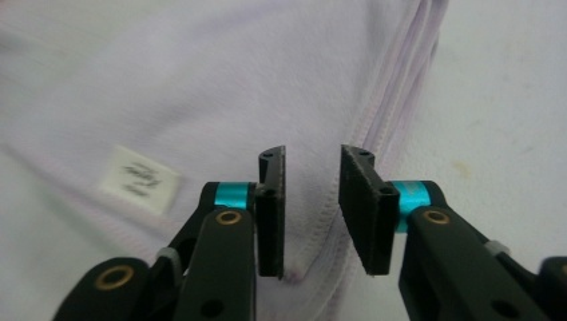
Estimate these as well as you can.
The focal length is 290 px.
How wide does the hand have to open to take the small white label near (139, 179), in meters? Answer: I'd put it at 0.027 meters.
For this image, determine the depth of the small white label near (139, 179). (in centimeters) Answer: 16.3 centimeters, roughly.
